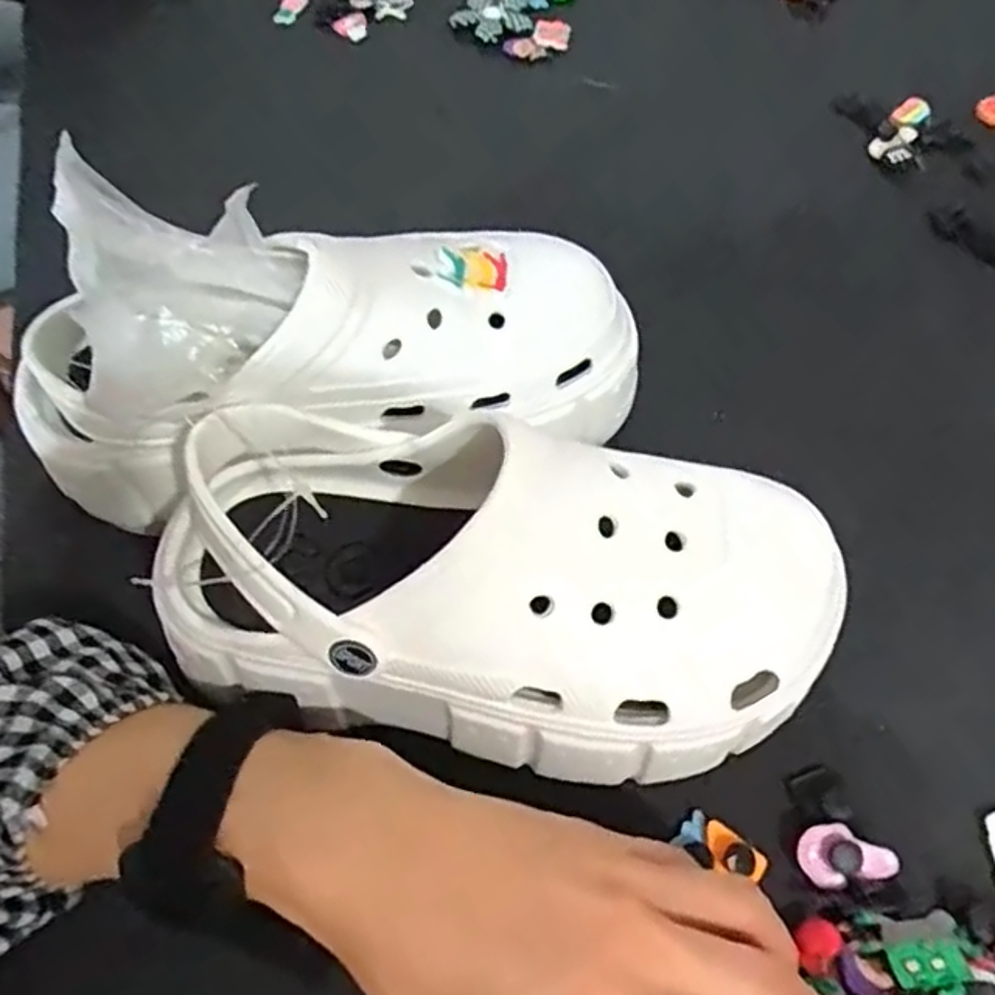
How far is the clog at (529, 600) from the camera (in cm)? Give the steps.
Edge pixels: (173, 515), (822, 672)
Actual size ≈ 22.7 cm
Apparent size = √((822 − 173)² + (672 − 515)²) = 668 px
Focal length ≈ 880 px
Depth = focal length × actual size / apparent size = 880 × 22.7 / 668 = 29.9 cm
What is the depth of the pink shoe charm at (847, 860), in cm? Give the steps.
Edge pixels: (795, 857), (898, 858)
Actual size ≈ 3.7 cm
Apparent size = √((898 − 795)² + (858 − 857)²) = 103 px
Depth = focal length × actual size / apparent size = 880 × 3.7 / 103 = 31.6 cm
